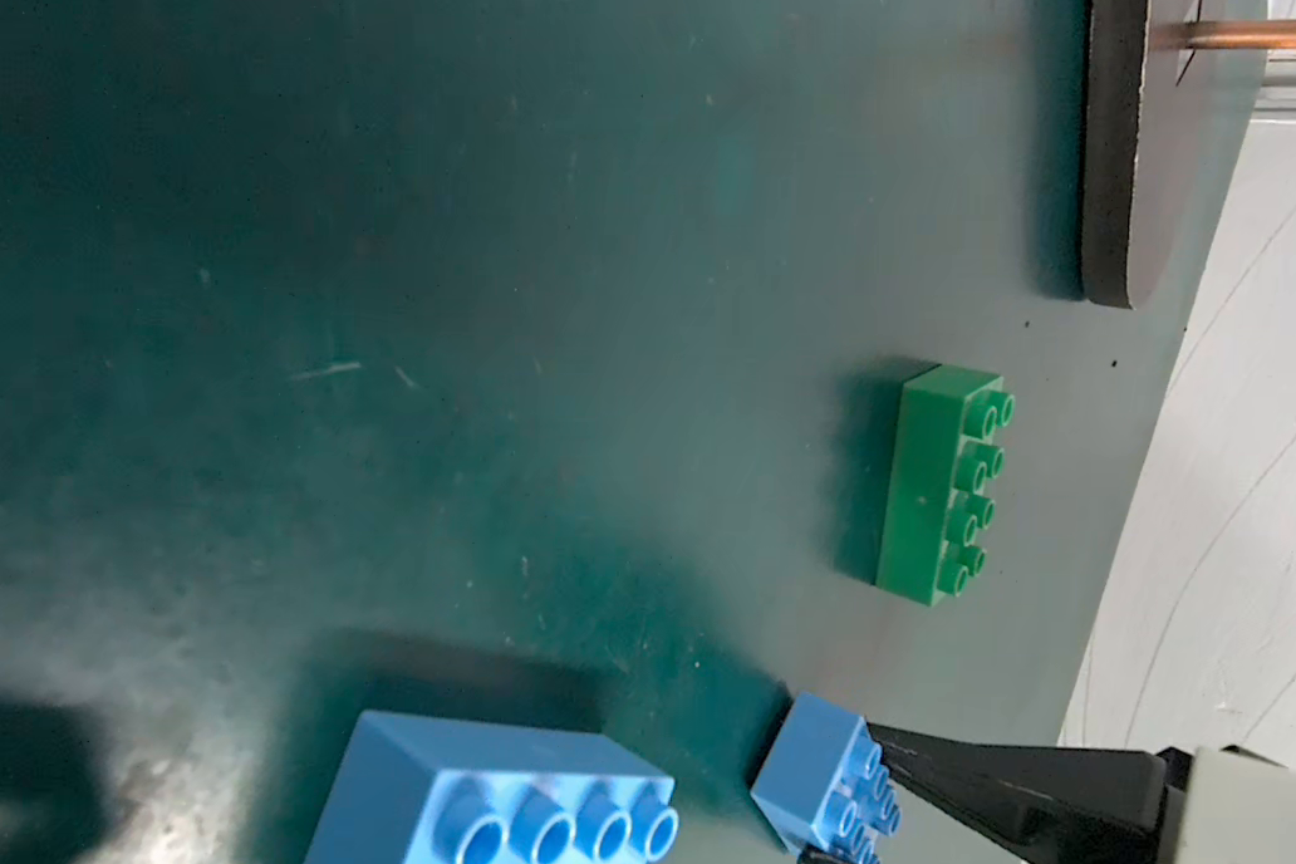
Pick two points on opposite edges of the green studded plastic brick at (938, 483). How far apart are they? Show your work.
Actual span ≈ 2.5 cm
Edges: (891, 475), (982, 492)
Span in pixels = √((982 - 891)² + (492 - 475)²) = 93 px
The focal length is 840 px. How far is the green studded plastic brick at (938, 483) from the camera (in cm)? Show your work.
Distance = focal length · actual span / span in pixels = 840 · 2.5 / 93 = 22.6 cm
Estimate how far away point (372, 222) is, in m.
0.102
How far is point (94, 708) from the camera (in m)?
0.091
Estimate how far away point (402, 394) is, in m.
0.111
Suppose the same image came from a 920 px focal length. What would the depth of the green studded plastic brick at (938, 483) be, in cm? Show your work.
Distance = focal length · actual span / span in pixels = 920 · 2.5 / 93 = 24.7 cm
